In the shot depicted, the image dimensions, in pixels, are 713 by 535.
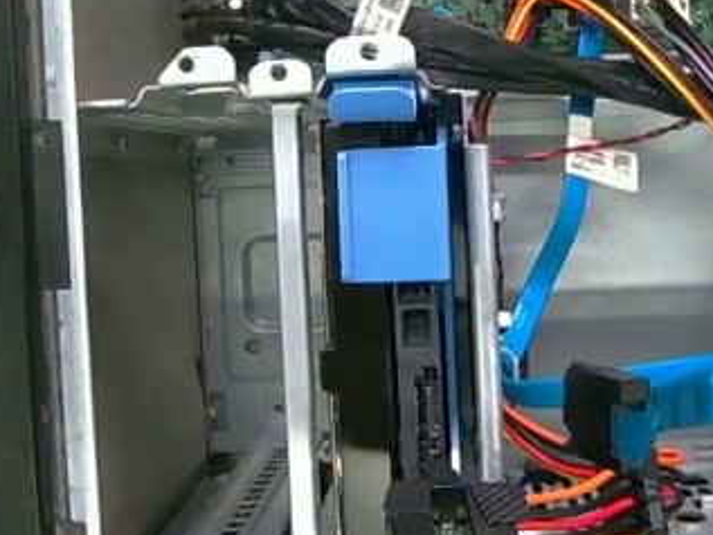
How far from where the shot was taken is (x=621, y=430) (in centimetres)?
18.5

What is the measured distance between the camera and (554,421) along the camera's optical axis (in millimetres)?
238

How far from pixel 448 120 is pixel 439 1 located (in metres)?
0.137

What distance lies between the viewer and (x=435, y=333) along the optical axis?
18.0cm

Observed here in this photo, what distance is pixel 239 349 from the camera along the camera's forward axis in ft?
1.106

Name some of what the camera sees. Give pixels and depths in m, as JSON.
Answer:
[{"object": "coloured power plug", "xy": [590, 495], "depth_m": 0.185}, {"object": "disk", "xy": [419, 385], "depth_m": 0.182}]

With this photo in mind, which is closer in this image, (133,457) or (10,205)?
(10,205)

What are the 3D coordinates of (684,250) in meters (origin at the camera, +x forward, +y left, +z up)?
(0.321, -0.120, 0.006)

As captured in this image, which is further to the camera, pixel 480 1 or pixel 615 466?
pixel 480 1

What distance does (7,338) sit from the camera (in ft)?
0.548

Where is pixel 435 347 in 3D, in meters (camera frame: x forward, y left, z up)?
(0.181, -0.016, -0.016)

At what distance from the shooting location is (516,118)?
1.037 feet

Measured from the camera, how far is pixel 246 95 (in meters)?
0.174

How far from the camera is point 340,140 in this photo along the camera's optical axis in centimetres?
17.3

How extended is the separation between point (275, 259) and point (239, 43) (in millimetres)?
81

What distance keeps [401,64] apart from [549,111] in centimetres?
15.7

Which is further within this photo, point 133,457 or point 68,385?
point 133,457

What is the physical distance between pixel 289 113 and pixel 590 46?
0.421 ft
